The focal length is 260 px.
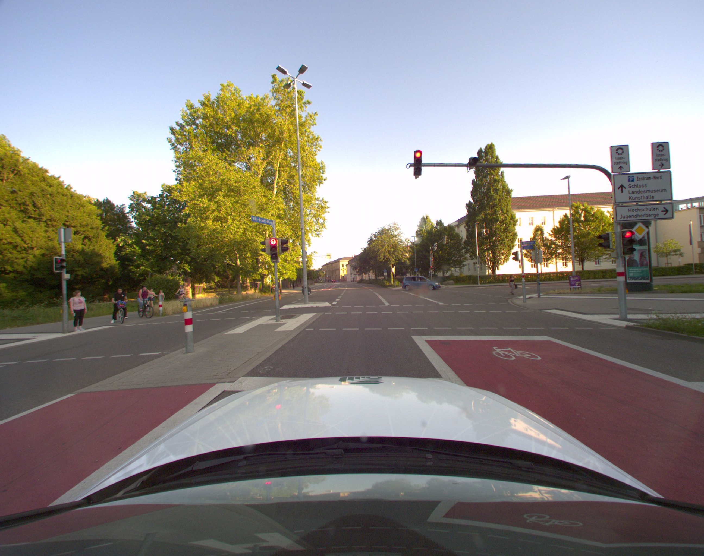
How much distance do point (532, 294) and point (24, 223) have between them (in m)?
47.2

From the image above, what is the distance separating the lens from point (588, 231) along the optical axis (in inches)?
1504

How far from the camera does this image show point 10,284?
2330cm

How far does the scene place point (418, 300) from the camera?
693 inches

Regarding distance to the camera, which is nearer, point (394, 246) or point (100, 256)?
point (100, 256)

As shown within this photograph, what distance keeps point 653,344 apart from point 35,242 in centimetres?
4050

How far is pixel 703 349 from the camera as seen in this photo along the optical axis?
17.7 feet

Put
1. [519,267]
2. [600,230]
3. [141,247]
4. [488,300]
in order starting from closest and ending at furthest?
[488,300]
[600,230]
[141,247]
[519,267]

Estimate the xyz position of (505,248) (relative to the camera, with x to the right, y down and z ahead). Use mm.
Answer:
(21668, -4121, 38548)

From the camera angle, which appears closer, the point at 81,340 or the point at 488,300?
the point at 81,340

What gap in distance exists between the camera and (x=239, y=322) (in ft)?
36.1

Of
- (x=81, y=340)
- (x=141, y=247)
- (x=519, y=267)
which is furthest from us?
(x=519, y=267)

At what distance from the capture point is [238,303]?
2226 cm

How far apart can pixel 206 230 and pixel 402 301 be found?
1947 cm

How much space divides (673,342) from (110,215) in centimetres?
6290

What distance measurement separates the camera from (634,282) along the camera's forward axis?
55.3ft

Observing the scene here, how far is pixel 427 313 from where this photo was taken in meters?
11.5

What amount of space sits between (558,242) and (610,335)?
1743 inches

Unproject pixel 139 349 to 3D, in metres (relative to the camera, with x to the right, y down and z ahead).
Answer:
(-5.67, 1.88, 6.86)

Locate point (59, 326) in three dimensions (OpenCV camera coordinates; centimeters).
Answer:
(-1473, 243, 1304)

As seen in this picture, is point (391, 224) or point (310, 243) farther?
point (391, 224)

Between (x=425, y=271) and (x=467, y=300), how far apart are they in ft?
119

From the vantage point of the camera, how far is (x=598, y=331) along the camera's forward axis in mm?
7281
